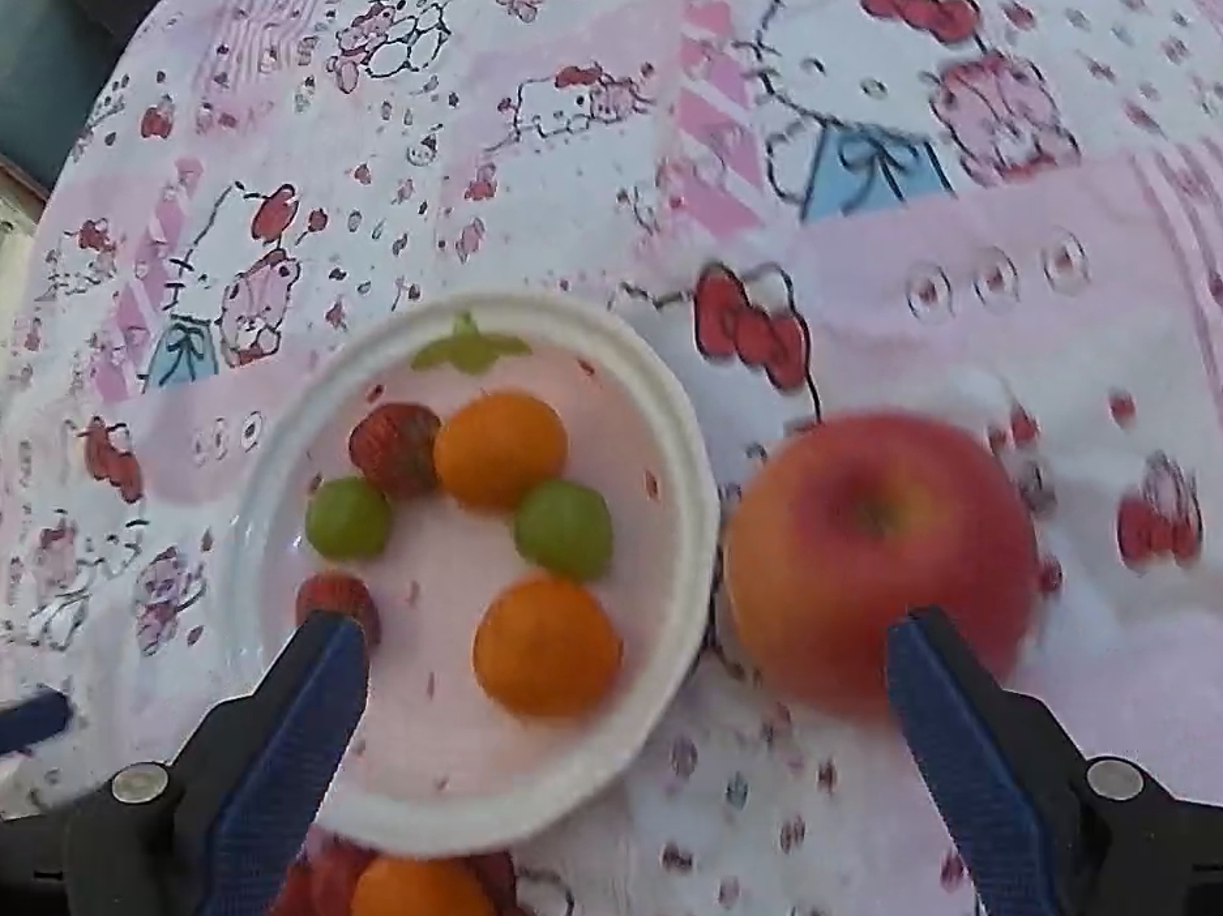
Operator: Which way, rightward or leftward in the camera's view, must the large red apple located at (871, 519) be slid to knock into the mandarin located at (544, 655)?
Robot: leftward
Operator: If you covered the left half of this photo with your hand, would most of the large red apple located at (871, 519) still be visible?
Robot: yes
